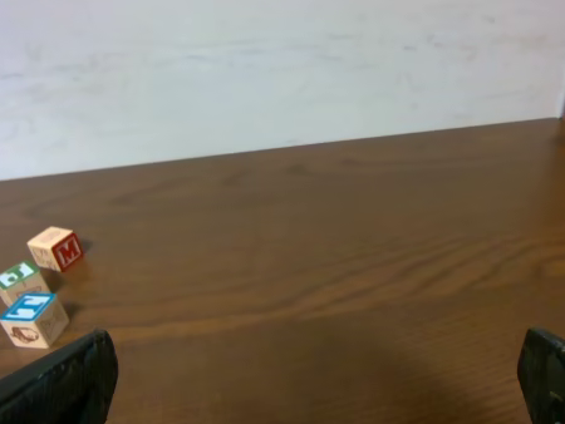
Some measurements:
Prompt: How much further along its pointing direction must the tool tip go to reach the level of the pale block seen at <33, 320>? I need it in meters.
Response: That'd be 0.169m.

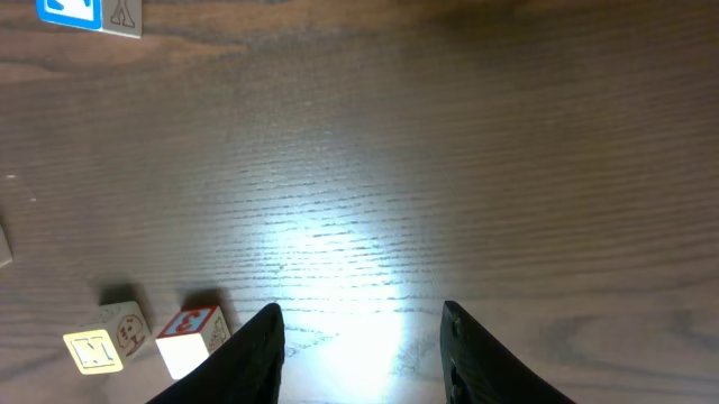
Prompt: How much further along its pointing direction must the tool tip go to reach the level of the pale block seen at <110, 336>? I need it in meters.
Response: That'd be 0.092m.

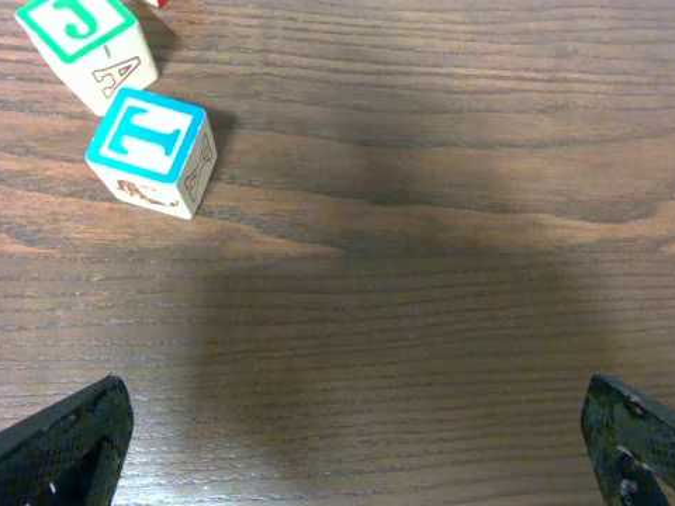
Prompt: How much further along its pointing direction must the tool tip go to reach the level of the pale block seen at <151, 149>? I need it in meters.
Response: That'd be 0.077m.

